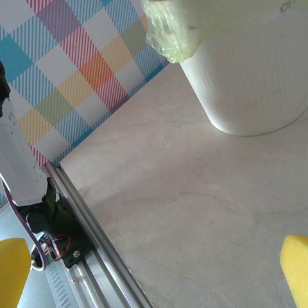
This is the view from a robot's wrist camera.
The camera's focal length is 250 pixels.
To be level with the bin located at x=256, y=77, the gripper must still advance 34.3 centimeters.
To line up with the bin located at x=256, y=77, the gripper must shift right.
